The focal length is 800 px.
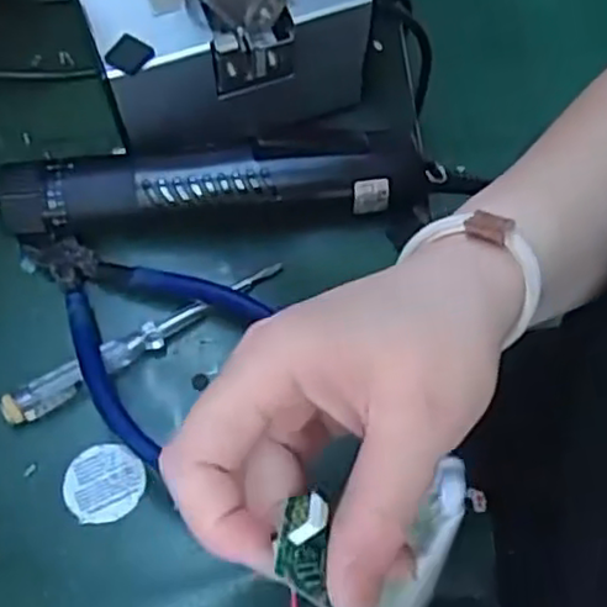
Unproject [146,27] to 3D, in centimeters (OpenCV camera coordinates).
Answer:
(-6.7, -11.7, 34.4)

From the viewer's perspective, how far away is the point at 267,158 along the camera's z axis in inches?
14.70

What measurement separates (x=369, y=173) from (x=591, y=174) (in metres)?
0.10

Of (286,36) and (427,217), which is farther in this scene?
(427,217)

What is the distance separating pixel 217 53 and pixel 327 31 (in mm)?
52

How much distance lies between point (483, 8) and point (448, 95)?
186 mm

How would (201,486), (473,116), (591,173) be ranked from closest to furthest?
1. (201,486)
2. (591,173)
3. (473,116)

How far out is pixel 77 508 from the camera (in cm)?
34.6

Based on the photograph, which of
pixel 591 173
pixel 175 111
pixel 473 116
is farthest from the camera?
pixel 473 116

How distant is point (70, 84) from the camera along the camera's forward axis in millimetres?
429

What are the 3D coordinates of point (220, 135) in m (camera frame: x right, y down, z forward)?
(-0.042, -0.085, 0.408)

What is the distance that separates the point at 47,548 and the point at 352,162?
8.53 inches

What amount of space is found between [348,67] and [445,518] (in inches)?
9.14

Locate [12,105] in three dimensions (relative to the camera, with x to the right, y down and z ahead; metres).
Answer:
(-0.150, -0.103, 0.421)

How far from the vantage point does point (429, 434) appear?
23.2 cm

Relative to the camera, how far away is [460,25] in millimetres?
1592

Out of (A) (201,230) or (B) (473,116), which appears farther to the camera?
(B) (473,116)

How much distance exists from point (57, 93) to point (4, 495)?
20.7cm

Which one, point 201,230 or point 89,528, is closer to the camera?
point 89,528

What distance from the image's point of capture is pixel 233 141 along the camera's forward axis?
16.37 inches

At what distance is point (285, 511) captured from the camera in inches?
9.20

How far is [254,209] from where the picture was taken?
388 millimetres

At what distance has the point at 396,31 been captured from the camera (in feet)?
1.50
